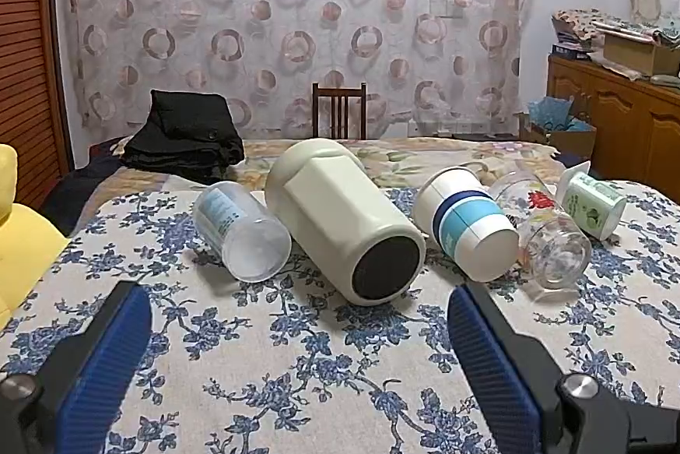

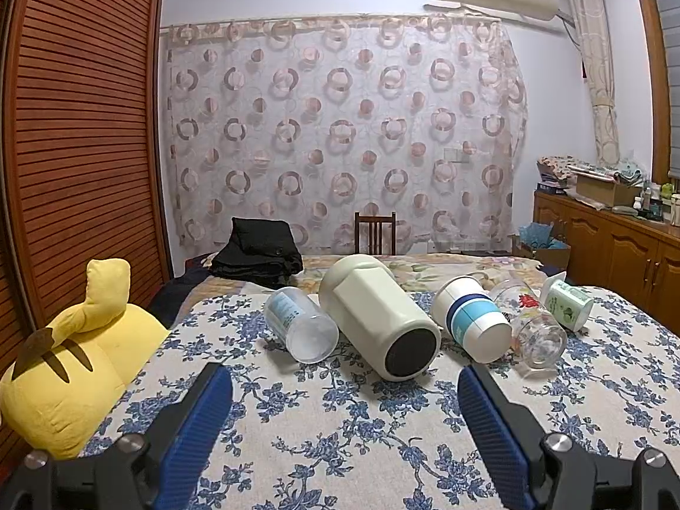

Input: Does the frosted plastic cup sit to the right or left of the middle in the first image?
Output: right
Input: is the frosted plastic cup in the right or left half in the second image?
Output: right
